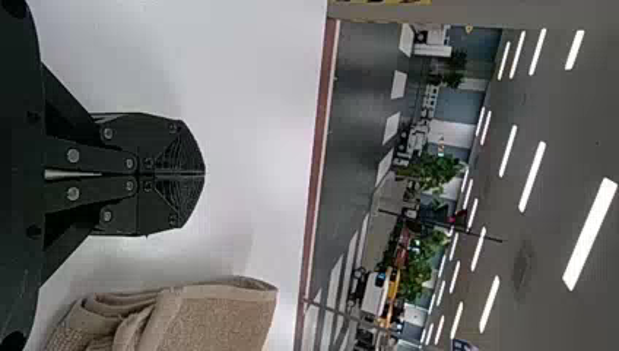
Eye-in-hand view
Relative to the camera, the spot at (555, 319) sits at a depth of 3.61 m.
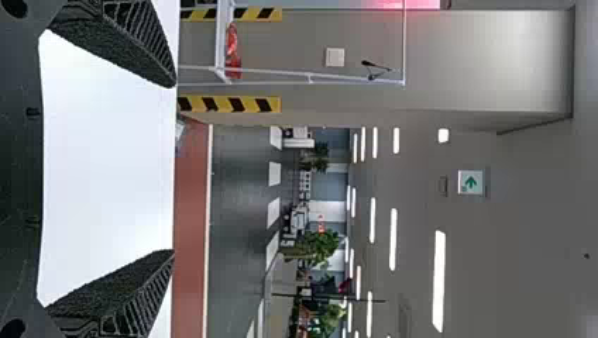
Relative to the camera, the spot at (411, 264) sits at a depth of 5.13 m.
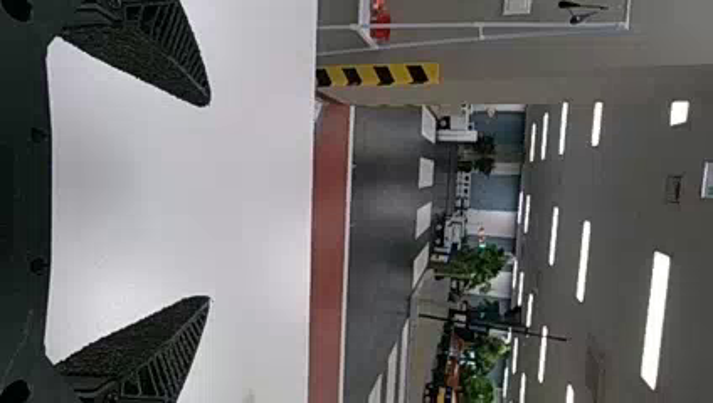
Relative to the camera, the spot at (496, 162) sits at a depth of 9.42 m.
